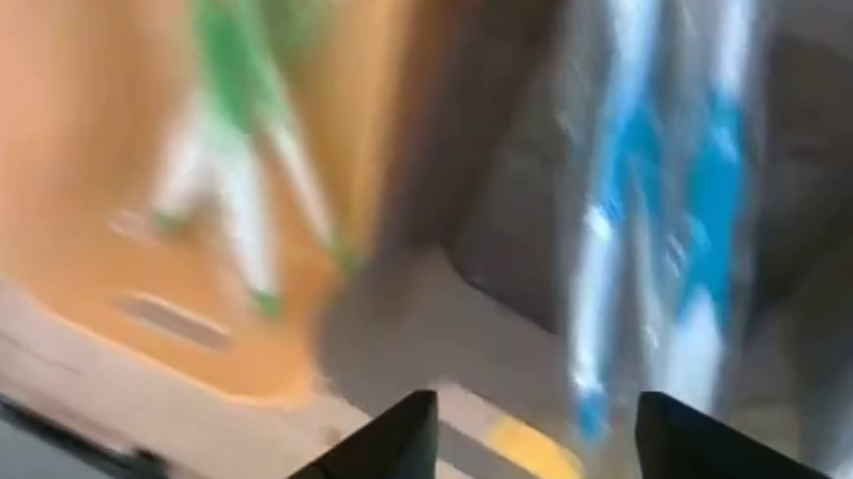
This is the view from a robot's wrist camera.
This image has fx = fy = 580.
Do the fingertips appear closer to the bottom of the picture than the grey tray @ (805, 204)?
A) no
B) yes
B) yes
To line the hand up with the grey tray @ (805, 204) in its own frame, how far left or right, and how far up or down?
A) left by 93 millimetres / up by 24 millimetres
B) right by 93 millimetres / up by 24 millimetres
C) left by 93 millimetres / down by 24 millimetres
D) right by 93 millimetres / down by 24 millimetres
B) right by 93 millimetres / up by 24 millimetres
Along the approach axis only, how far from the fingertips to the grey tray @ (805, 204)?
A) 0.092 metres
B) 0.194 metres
A) 0.092 metres
